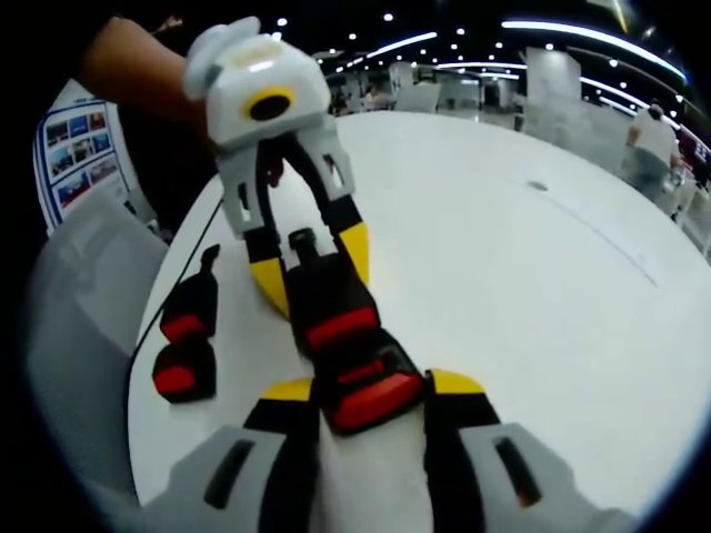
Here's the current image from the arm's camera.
[request] Camera-to-point column 479, row 134 range in metres? A rough figure will do. Use a full sentence.
[reply] Point column 479, row 134 has a depth from the camera of 0.58 m.
[request] Is point column 219, row 365 out past 0.2 m from the camera?
[reply] No.
[request] Which is the more faraway one, point column 522, row 148 or point column 367, row 128? Use a full sentence.
[reply] As for point column 522, row 148 and point column 367, row 128, the farther away is point column 367, row 128.
[request] Please tell me the depth of point column 232, row 149 as seen from the camera. Report lengths in metres. A rough figure will do. Use a full sentence.
[reply] The range from the camera to point column 232, row 149 is 0.12 m.
[request] How far into the scene is point column 479, row 113, counting from the camera in metres? A rough figure will do. Use a full sentence.
[reply] The camera is separated from point column 479, row 113 by 3.87 m.
[request] Tell me the distance from the viewpoint to point column 529, row 366. Report lengths in metres. A rough figure will do. Use a full sentence.
[reply] The camera is separated from point column 529, row 366 by 0.12 m.
[request] Give me the direct distance from point column 367, row 128 to point column 479, row 134. Report lengths in metres. A rough figure will do. Use a full sentence.
[reply] In the real scene, point column 367, row 128 and point column 479, row 134 are separated by 0.42 m, point to point.
